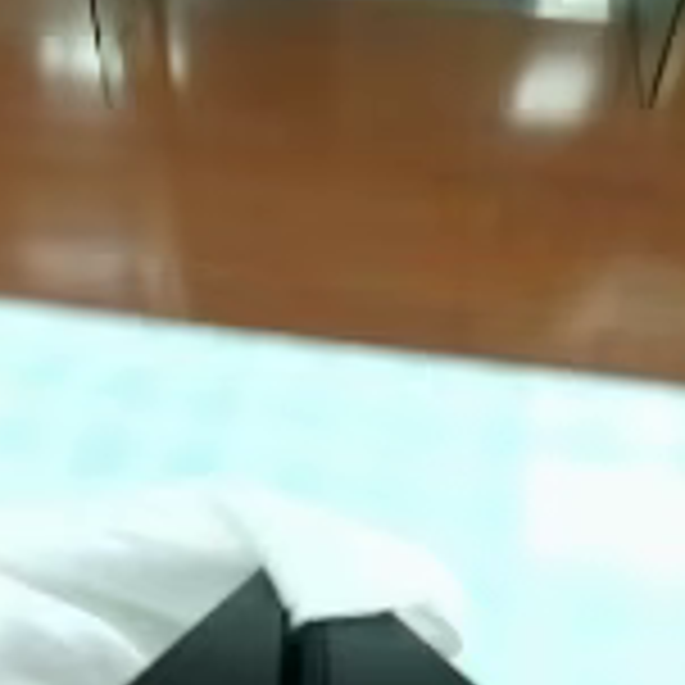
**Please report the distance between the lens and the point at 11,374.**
Looks like 33.9 in.

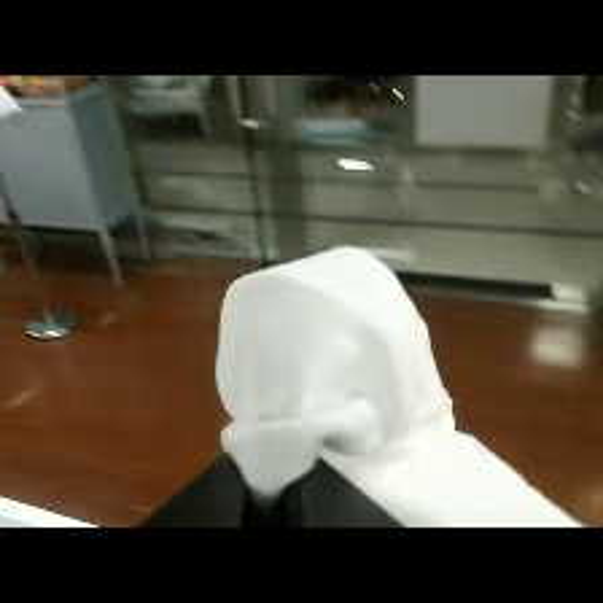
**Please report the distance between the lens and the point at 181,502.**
Looks like 5.7 in.

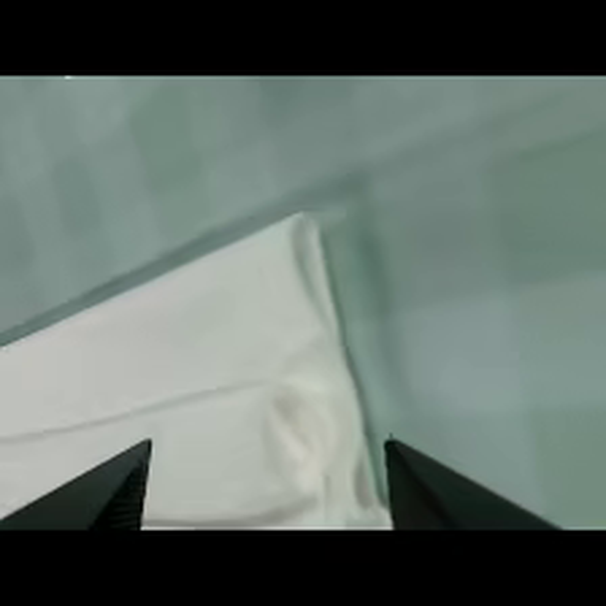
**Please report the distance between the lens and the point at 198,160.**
Looks like 10.7 in.

